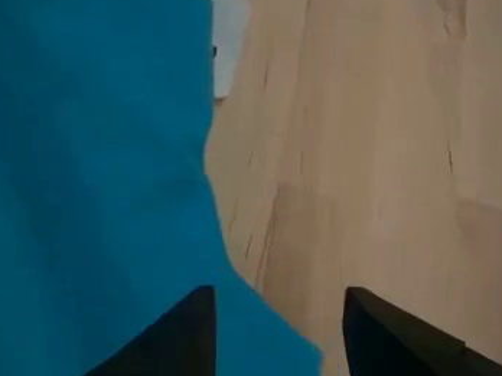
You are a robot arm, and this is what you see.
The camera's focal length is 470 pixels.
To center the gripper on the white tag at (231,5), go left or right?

left

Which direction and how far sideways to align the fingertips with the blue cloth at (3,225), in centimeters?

left 9.5 cm

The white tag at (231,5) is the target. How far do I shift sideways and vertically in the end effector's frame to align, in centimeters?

left 1.9 cm; up 8.0 cm

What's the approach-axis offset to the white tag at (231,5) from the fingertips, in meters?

0.136 m

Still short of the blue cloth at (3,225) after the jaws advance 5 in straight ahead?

nope

